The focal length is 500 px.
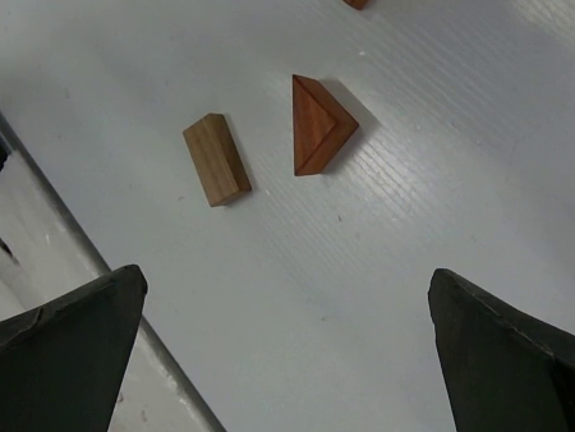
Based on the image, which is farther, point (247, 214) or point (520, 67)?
point (247, 214)

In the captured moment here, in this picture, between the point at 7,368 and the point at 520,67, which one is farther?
the point at 520,67

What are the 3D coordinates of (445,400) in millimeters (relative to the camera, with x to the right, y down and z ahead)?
(93, 109, 292)

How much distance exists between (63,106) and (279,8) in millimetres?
245

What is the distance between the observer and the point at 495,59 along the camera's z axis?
0.843 feet

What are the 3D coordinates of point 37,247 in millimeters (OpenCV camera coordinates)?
(-247, 31, 502)

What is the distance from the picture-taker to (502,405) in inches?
3.67

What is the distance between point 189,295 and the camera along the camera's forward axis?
399mm

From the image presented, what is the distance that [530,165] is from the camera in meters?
0.25

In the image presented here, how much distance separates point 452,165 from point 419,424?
0.519 feet

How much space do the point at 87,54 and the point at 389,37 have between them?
0.28 m

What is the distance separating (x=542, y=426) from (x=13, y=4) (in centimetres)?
56.4

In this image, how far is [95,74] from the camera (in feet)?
1.42

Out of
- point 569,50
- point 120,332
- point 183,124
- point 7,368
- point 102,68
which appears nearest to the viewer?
point 7,368

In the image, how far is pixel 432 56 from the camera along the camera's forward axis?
0.28 metres

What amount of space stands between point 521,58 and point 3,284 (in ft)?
1.84

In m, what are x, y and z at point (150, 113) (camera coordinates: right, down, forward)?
(-0.109, -0.082, 0.402)

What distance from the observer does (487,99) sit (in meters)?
0.26

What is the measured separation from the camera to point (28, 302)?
21.07 inches

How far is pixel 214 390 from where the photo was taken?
0.40 metres

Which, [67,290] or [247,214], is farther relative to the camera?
[67,290]

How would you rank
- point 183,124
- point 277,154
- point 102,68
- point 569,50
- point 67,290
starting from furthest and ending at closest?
point 67,290 → point 102,68 → point 183,124 → point 277,154 → point 569,50

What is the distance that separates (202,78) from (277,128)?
7.6cm
